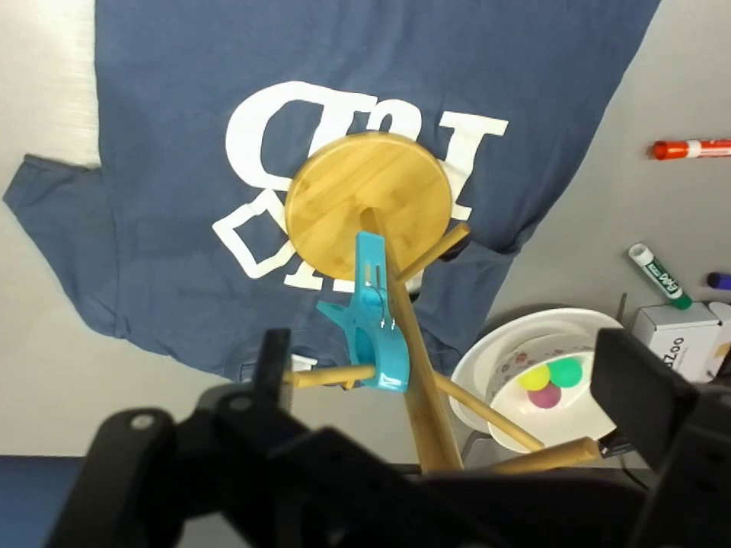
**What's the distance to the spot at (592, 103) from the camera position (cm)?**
Close to 51.9 centimetres.

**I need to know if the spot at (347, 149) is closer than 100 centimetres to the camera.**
yes

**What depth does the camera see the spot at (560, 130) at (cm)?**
The spot at (560, 130) sits about 53.2 centimetres away.

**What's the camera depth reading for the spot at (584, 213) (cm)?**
About 60.1 centimetres.

